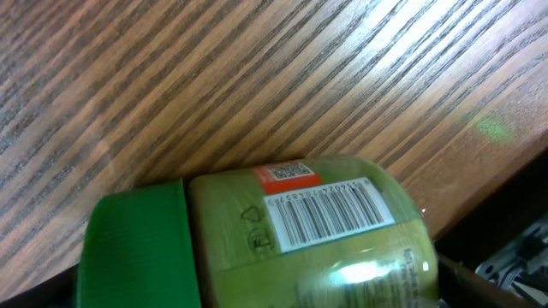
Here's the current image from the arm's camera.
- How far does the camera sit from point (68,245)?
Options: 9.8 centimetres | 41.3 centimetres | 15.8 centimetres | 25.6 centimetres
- 9.8 centimetres
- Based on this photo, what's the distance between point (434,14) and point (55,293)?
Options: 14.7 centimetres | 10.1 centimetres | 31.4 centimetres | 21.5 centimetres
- 14.7 centimetres
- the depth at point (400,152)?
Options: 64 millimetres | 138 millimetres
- 138 millimetres
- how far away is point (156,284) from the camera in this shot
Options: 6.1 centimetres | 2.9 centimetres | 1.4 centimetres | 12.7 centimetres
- 6.1 centimetres
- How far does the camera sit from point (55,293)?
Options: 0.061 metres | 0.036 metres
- 0.061 metres
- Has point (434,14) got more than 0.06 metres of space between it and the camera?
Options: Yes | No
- Yes
